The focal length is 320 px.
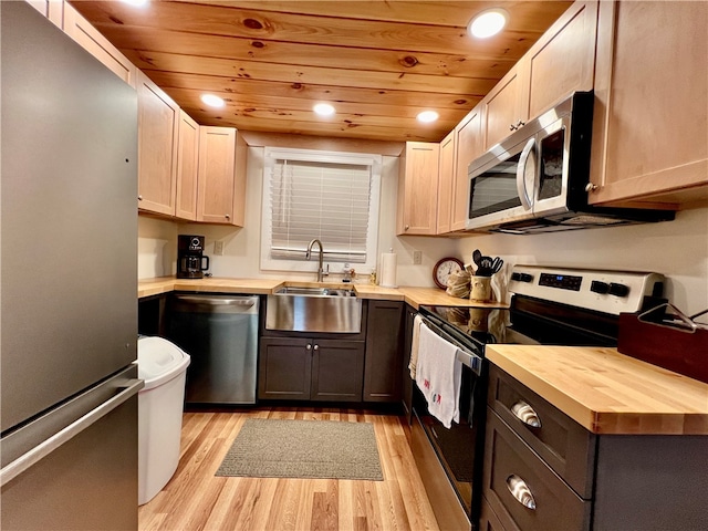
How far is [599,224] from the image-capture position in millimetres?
1261

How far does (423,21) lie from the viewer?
139cm

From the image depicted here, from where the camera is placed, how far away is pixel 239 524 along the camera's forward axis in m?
1.37

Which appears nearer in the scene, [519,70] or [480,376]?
[480,376]

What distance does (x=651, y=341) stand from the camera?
0.87 m

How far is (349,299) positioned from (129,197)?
1537mm

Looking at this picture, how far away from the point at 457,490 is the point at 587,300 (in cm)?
89

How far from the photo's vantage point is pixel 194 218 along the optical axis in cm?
244

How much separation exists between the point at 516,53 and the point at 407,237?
1619 mm

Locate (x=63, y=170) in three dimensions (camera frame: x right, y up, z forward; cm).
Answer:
(-69, 22, 76)

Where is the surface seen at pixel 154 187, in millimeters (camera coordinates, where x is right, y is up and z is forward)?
(-1199, 468, 1919)

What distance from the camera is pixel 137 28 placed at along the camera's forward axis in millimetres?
1516

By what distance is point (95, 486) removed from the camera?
0.90 meters

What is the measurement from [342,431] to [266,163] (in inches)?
89.5

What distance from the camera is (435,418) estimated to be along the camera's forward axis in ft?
4.90

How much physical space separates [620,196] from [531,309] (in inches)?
34.6

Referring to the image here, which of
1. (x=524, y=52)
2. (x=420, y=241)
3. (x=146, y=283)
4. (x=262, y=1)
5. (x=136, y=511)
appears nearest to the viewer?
(x=136, y=511)

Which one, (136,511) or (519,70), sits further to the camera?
(519,70)

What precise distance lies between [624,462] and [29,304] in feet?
4.07

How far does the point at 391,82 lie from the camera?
6.15 ft

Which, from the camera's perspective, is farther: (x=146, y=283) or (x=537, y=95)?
(x=146, y=283)

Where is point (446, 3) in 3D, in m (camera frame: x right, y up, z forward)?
(0.37, 1.05, 1.29)

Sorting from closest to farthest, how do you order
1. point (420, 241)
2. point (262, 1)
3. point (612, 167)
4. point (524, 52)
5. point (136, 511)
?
point (612, 167)
point (136, 511)
point (262, 1)
point (524, 52)
point (420, 241)
